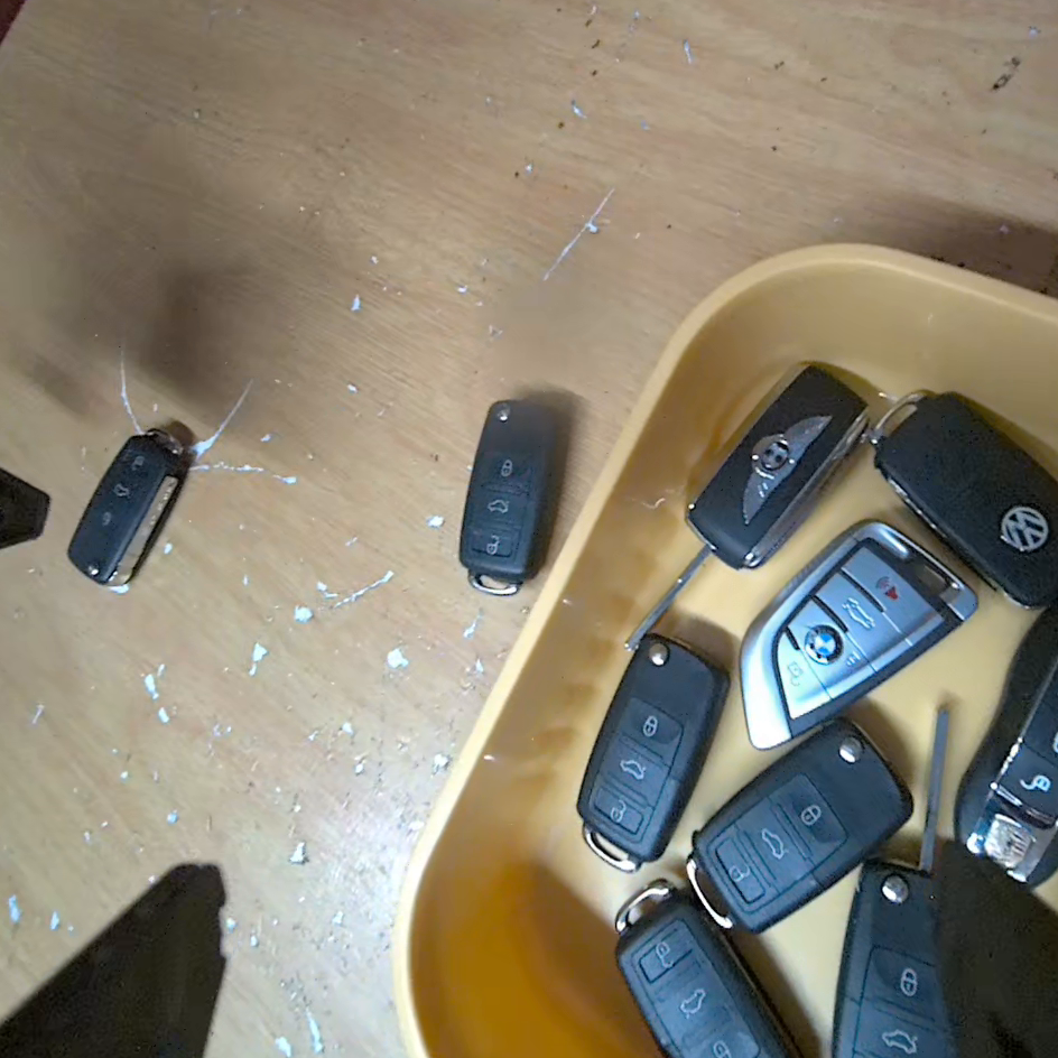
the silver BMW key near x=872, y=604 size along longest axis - 7.1 cm.
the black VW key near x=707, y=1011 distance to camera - 22.1 cm.
